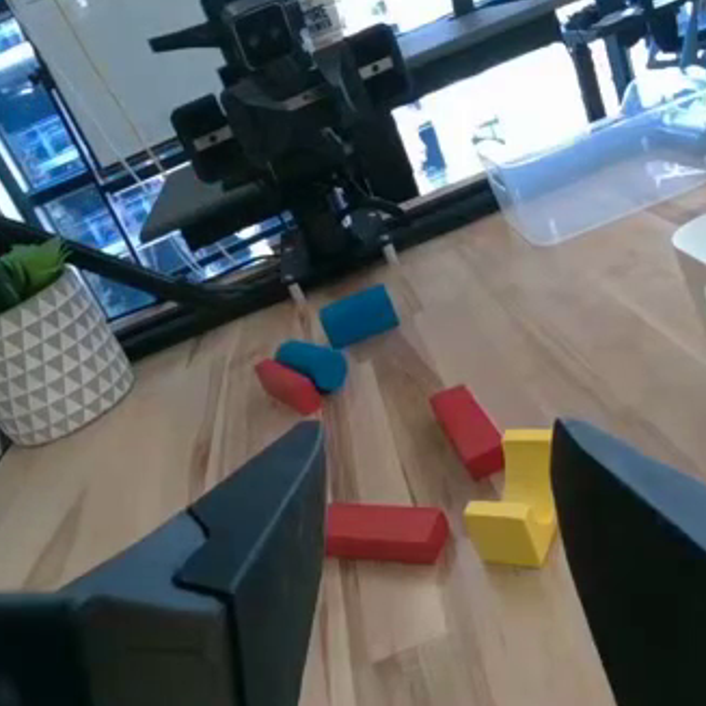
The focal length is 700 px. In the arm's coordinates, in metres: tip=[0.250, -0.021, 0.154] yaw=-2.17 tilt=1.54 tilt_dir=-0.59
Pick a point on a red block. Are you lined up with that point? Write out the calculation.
Red block: at (374, 532)
Going straight down, the gripper lands: below the image
Offset right in the image ~ -0.070 m
Offset up in the image ~ 0.188 m
Image right, in the arm's axes = (cos(yaw), sin(yaw)) = (cos(-2.17), sin(-2.17)) = (-0.564, -0.826)
Image up, in the arm's axes = (-sin(yaw), cos(yaw)) = (0.826, -0.564)
Move = offset right * image right + offset up * image up = -0.070 * (-0.564, -0.826) + 0.188 * (0.826, -0.564) = (0.195, -0.048) m
Target = tip + move = (0.250, -0.021) + (0.195, -0.048) = (0.445, -0.069) m
Distance to move = sqrt(0.195**2 + (-0.048)**2) = 0.201 m
Lined up (within 0.02 m)? 0.201 >= 0.02, so no
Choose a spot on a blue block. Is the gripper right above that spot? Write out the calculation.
Blue block: at (307, 357)
Going straight down, the gripper lands: below the image
Offset right in the image ~ -0.118 m
Offset up in the image ~ 0.387 m
Image right, in the arm's axes = (cos(yaw), sin(yaw)) = (cos(-2.17), sin(-2.17)) = (-0.564, -0.826)
Image up, in the arm's axes = (-sin(yaw), cos(yaw)) = (0.826, -0.564)
Move = offset right * image right + offset up * image up = -0.118 * (-0.564, -0.826) + 0.387 * (0.826, -0.564) = (0.386, -0.121) m
Target = tip + move = (0.250, -0.021) + (0.386, -0.121) = (0.636, -0.142) m
Distance to move = sqrt(0.386**2 + (-0.121)**2) = 0.405 m
Lined up (within 0.02 m)? 0.405 >= 0.02, so no
